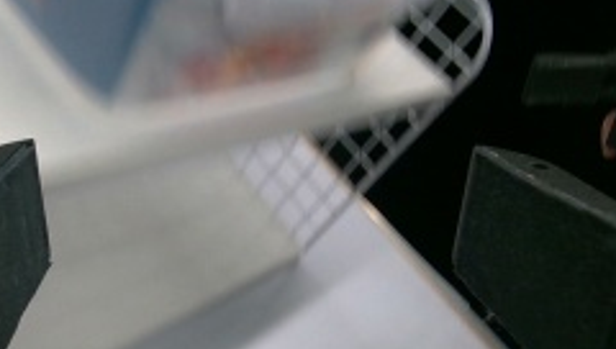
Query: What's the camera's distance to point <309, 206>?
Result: Point <309, 206> lies at roughly 54.6 centimeters from the camera.
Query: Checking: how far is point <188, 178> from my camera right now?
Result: The z-distance from the camera to point <188, 178> is 47.4 centimeters.
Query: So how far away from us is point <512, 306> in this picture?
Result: Point <512, 306> sits 10.0 centimeters from the camera.
